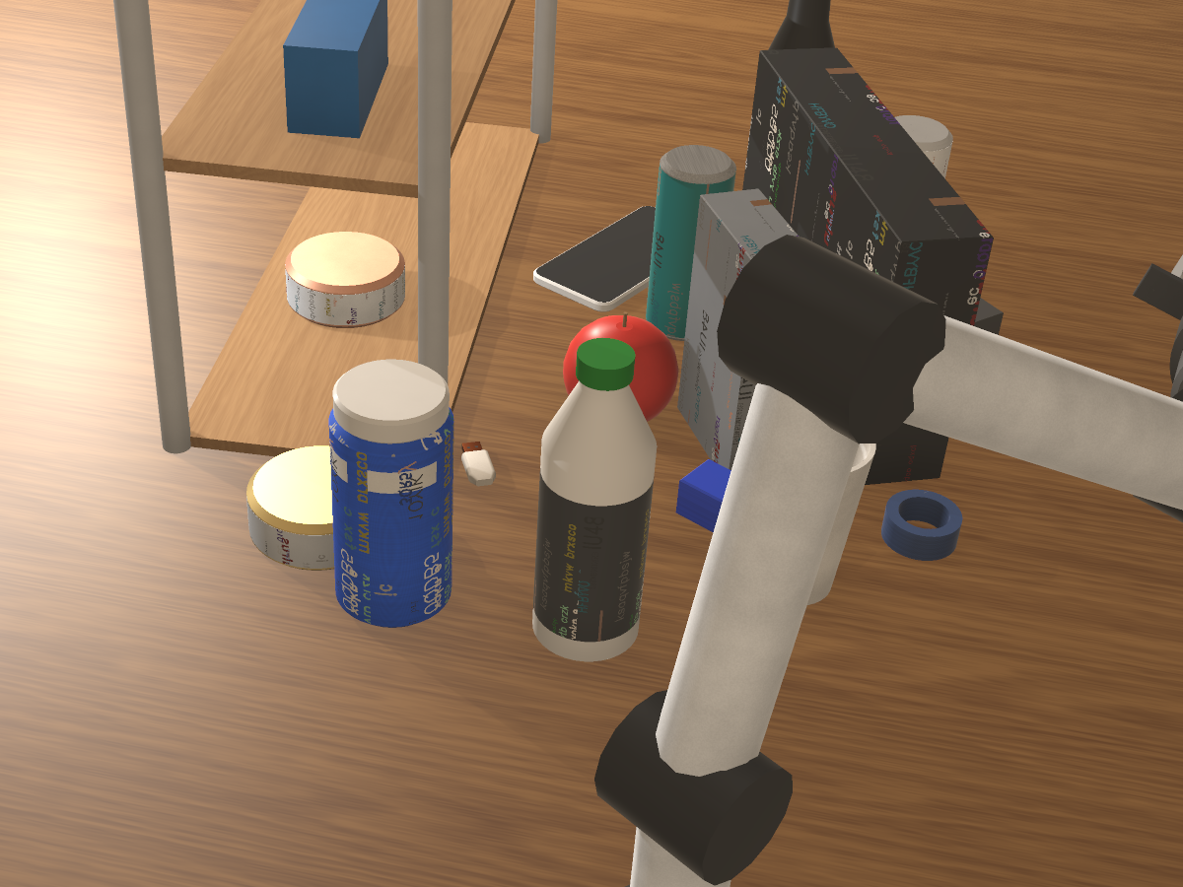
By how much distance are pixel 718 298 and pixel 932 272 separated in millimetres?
134

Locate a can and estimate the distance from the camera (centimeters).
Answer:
(345,279), 119.4 centimeters

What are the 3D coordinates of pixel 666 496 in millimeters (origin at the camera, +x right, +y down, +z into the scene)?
(48, 34, 1086)

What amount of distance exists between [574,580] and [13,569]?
0.334 meters

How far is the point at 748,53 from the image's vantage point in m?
1.666

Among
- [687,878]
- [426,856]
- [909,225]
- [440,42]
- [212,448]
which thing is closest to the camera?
[687,878]

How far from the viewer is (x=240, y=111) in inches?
40.62

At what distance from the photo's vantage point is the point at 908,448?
1096 millimetres

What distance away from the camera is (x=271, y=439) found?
1.096 metres

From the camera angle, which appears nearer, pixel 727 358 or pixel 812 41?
pixel 727 358

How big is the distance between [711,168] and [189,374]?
383mm

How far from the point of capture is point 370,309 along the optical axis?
1201 mm

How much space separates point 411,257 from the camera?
129.3 centimetres

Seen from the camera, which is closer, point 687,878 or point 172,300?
point 687,878

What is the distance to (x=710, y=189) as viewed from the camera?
3.807ft

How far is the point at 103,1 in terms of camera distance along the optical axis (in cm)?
167.7

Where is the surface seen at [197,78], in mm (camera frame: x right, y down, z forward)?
(-357, -331, 1547)

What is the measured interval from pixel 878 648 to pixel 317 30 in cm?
48.6
